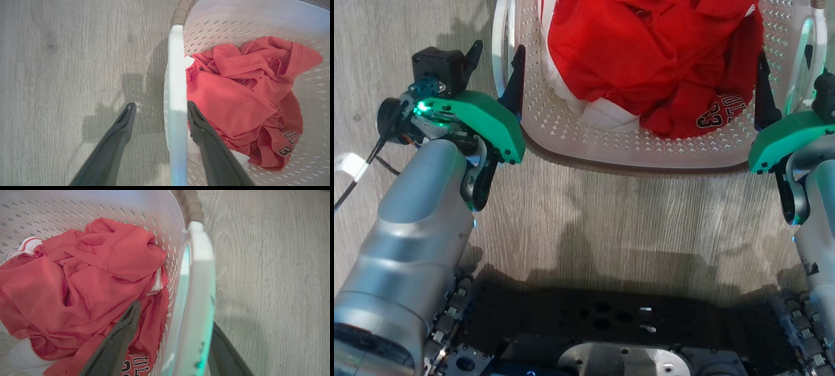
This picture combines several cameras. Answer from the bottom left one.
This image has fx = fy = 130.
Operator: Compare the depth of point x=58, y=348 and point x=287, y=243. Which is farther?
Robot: Point x=287, y=243.
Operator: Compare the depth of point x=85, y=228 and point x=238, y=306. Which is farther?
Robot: Point x=238, y=306.
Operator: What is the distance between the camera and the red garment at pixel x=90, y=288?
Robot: 5.5 in.
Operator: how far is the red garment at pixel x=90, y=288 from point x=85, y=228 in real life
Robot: 2.8 in.
